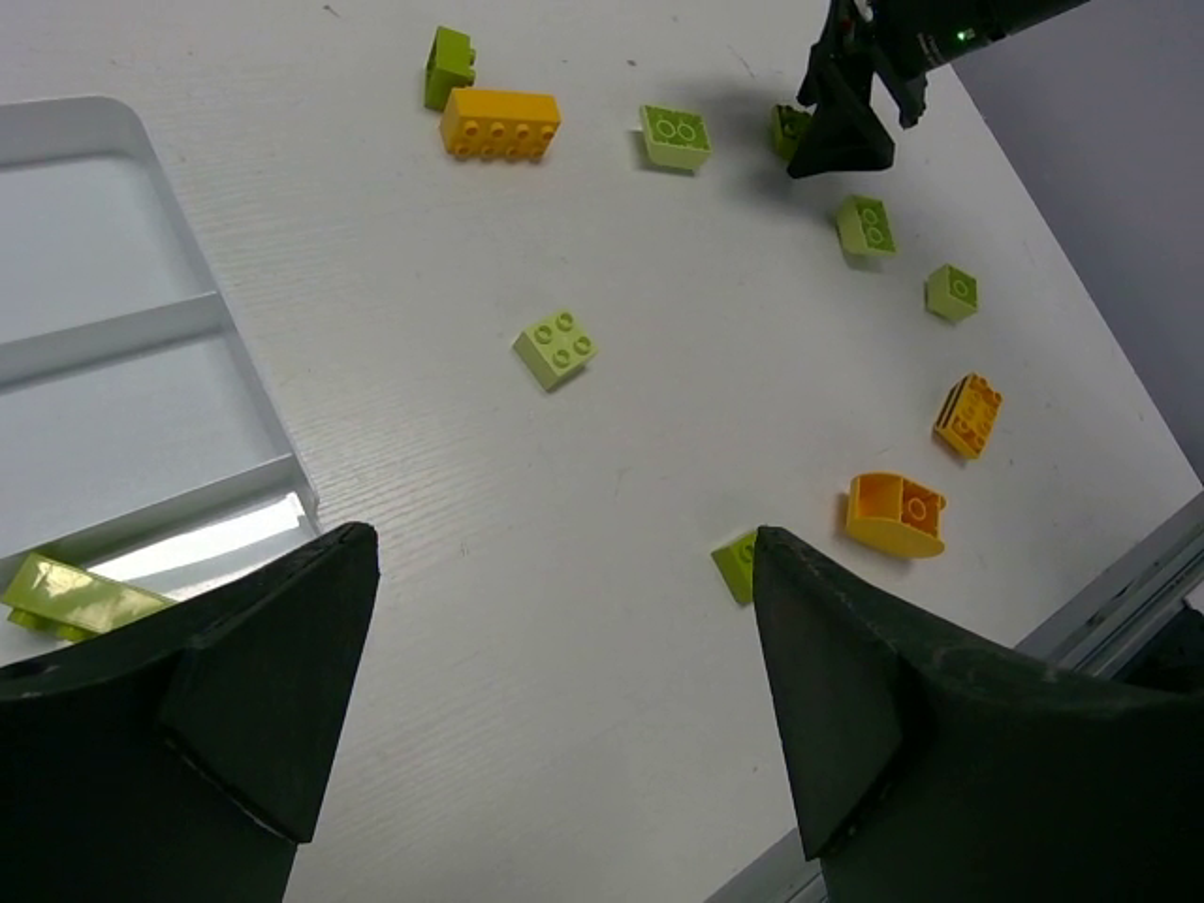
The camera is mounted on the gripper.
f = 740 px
Prompt: Is it false that the shallow white divided plastic tray at (147, 446) sits left of the photo's centre?
Response: no

Prompt: Is the orange-yellow lego at (971, 405) neither right of the centre nor in the exact middle of the photo?
Response: no

Prompt: If this image had been mistakenly mirrored left-to-right, on which side of the lime green lego at (554, 347) would the orange-yellow lego at (971, 405) appear, right or left?
Response: left

